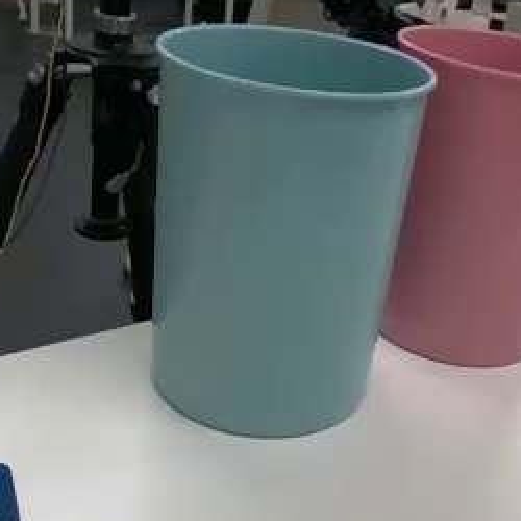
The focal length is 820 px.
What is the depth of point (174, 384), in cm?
51.4
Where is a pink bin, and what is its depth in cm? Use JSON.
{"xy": [497, 188], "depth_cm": 55.0}
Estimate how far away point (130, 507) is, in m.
0.438
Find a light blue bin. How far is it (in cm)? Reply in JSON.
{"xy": [276, 221], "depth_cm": 43.7}
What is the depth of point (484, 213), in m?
0.559
